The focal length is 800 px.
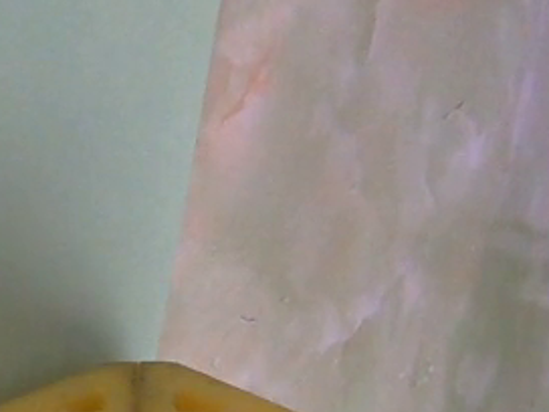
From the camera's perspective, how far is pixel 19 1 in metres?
0.08

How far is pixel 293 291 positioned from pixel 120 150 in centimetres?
4.7

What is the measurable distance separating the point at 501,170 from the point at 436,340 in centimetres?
4.5

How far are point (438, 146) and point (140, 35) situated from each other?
9.0 cm

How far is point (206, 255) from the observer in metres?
0.11

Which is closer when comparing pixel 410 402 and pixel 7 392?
pixel 7 392

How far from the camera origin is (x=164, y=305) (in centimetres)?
10.4

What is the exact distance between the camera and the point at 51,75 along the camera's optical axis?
0.273 ft

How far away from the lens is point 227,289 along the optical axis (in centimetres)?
11.5

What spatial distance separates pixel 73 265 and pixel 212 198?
0.03m

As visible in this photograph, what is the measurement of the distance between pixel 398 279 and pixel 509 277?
0.213 feet

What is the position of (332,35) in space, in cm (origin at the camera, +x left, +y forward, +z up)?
(-0.9, 12.7, 2.7)

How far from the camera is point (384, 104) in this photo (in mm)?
146

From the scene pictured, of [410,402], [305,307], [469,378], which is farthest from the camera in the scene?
[469,378]

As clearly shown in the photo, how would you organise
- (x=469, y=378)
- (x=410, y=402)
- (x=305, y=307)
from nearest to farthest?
(x=305, y=307)
(x=410, y=402)
(x=469, y=378)

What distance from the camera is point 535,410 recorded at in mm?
253

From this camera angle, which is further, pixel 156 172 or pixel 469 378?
pixel 469 378

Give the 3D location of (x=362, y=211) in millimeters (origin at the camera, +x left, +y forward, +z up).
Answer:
(-15, 146, -1)

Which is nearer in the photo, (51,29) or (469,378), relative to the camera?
(51,29)

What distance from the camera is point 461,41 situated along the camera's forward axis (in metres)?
0.17

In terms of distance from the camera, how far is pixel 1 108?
7.8cm

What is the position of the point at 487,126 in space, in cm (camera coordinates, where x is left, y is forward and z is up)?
(-4.7, 18.9, 1.8)
